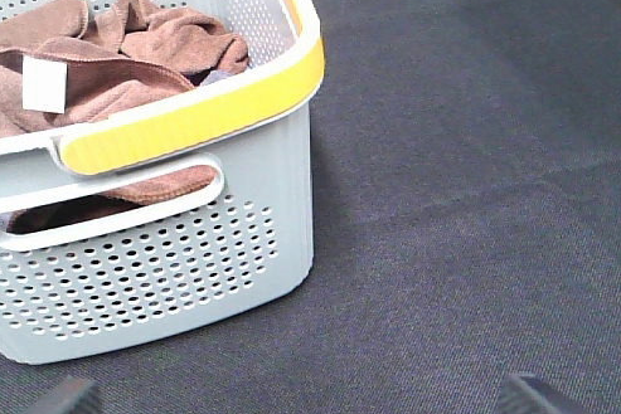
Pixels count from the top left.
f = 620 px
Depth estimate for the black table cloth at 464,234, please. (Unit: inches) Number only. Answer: 18.7
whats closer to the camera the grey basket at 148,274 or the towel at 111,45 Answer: grey basket
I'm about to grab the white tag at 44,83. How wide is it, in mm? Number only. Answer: 28
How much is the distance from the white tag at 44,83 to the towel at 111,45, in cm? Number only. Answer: 18.9
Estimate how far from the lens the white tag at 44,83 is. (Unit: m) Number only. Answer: 0.414
